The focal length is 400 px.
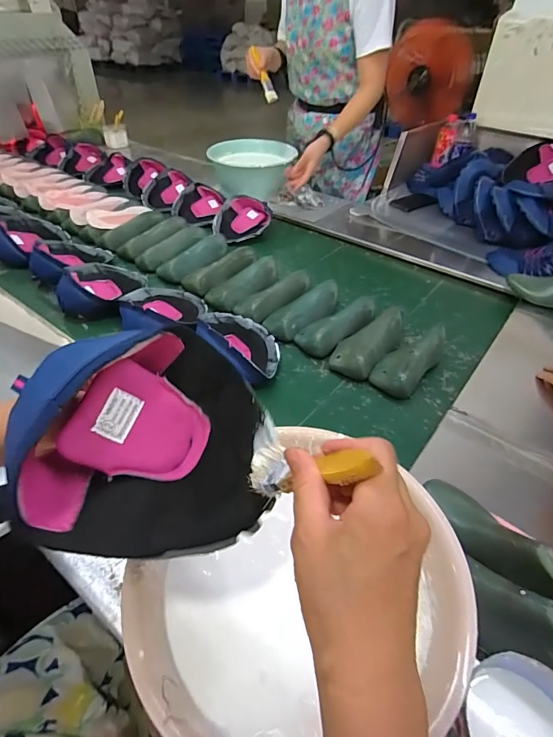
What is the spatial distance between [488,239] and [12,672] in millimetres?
1352

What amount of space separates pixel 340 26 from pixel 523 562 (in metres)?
1.404

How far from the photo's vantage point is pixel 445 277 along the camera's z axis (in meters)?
1.090

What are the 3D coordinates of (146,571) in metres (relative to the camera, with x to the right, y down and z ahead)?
(-0.121, 0.189, 0.376)

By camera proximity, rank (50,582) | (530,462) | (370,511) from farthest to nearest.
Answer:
(50,582)
(530,462)
(370,511)

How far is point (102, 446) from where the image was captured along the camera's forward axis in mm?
283

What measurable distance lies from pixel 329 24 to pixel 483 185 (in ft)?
2.114

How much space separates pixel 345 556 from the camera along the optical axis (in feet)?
0.683

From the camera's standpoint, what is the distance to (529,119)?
53.33 inches

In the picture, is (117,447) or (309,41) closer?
(117,447)

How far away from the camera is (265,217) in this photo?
123.5 cm

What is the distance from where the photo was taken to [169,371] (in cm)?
31.9

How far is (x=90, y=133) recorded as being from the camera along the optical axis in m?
1.984

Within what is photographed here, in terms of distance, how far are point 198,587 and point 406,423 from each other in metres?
0.441

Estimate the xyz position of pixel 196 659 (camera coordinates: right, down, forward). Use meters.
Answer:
(-0.072, 0.263, 0.365)

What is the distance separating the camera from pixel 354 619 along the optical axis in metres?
0.197

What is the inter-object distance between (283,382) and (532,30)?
1450 millimetres

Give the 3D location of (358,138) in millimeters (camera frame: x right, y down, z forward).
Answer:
(287, -808, 1419)

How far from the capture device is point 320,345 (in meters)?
0.806

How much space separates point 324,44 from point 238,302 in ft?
2.922

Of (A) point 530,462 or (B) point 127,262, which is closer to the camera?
(A) point 530,462

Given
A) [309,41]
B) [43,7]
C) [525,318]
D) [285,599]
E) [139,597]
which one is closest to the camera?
[139,597]

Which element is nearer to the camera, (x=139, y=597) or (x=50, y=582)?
(x=139, y=597)
